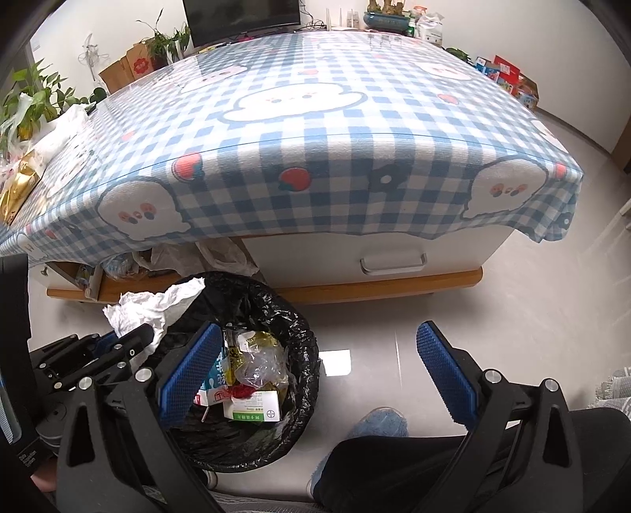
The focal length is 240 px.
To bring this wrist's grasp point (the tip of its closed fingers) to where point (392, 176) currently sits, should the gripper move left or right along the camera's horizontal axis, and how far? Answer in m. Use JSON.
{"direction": "right", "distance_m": 0.050}

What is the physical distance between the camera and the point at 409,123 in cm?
15.4

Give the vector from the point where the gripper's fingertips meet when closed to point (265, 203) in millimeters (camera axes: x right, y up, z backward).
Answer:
(-45, 78, -52)

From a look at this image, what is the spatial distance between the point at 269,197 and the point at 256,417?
0.398 m

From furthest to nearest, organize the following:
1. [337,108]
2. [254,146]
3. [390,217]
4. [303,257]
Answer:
[303,257]
[390,217]
[337,108]
[254,146]

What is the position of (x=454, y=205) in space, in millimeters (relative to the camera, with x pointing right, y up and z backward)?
(116, 46, -188)

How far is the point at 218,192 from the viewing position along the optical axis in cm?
16.5

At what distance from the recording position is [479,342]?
0.500 meters

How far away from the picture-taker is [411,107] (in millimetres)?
170

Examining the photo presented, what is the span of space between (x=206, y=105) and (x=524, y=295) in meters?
0.870

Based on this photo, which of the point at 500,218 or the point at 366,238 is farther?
the point at 366,238

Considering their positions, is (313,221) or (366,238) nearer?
(313,221)

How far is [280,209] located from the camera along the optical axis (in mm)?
188

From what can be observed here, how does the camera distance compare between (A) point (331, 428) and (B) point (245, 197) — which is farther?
(A) point (331, 428)

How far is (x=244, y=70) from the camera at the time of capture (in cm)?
25.0

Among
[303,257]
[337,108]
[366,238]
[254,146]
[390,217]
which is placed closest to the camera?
[254,146]

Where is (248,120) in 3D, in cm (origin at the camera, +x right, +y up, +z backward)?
(-5.8, 10.6, -16.3)

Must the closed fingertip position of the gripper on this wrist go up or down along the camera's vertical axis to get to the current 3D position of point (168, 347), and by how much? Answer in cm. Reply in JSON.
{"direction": "down", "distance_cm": 11.5}

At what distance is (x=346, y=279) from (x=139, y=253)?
0.411 m

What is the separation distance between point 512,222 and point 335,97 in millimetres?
245

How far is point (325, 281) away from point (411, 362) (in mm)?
301

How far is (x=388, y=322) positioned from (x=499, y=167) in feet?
1.496

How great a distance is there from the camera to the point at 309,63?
0.245m

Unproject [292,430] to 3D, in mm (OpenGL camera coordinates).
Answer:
(-33, -196, -222)

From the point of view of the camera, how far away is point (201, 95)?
8.42 inches

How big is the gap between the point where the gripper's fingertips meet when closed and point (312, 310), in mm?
447

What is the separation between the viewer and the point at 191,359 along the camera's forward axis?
7.7cm
